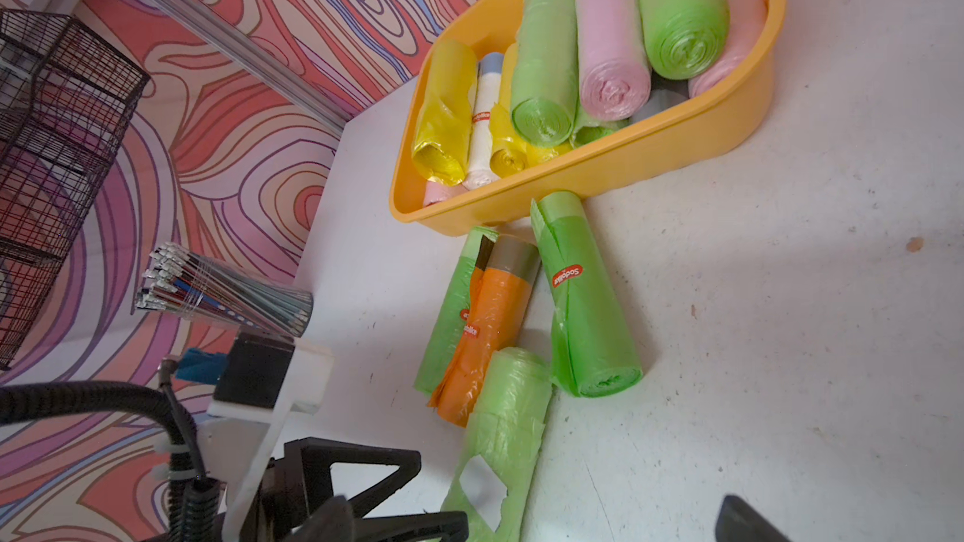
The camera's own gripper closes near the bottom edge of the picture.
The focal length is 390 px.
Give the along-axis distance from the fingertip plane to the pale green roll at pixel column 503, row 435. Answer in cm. 13.4 centimeters
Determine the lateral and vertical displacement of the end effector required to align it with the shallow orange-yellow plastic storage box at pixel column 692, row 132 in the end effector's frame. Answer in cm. right: 9.7 centimeters, then up: 6.6 centimeters
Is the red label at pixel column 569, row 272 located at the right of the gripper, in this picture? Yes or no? yes
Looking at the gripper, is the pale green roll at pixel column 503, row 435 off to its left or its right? left
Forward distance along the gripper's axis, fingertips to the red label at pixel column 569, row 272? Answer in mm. 192 millimeters
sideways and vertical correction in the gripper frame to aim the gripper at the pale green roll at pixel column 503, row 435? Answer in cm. left: 2.2 centimeters, then down: 10.8 centimeters
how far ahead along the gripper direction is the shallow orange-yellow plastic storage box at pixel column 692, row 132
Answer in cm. 19.5 centimeters
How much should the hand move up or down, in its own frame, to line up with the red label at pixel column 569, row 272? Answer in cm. down: 2.1 centimeters
